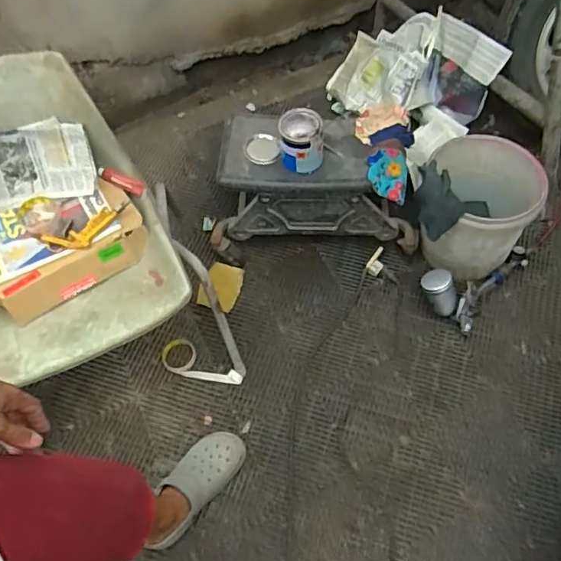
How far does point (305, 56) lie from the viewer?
211.1cm

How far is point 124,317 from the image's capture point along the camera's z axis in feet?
3.726

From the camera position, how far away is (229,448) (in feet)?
4.158

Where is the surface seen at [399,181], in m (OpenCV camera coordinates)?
(0.286, -0.236, 1.268)

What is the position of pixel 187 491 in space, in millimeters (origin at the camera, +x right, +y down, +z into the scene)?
(-196, 456, 1216)

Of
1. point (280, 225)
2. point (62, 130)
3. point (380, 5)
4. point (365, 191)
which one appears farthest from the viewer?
point (380, 5)

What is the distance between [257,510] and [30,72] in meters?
1.043

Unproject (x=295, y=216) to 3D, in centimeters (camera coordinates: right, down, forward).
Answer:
(4.3, -16.8, 142.5)

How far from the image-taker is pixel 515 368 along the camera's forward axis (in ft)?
4.401

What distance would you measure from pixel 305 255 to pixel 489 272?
51.3 cm

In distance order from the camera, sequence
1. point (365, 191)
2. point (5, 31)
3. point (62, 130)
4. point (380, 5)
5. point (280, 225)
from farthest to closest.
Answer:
point (380, 5) > point (5, 31) > point (280, 225) > point (365, 191) > point (62, 130)

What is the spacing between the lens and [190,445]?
1.341 metres

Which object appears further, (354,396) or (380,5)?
(380,5)

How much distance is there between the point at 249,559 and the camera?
120.8 centimetres

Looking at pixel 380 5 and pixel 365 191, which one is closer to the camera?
pixel 365 191

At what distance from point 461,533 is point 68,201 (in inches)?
44.01

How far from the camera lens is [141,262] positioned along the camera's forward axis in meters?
1.188

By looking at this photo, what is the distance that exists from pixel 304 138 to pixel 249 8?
0.925 meters

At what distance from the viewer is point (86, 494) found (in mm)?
713

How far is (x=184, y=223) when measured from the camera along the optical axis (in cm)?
169.4

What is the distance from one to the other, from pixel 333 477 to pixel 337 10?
5.577 ft

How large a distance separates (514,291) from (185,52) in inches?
54.41

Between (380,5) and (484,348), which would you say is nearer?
(484,348)
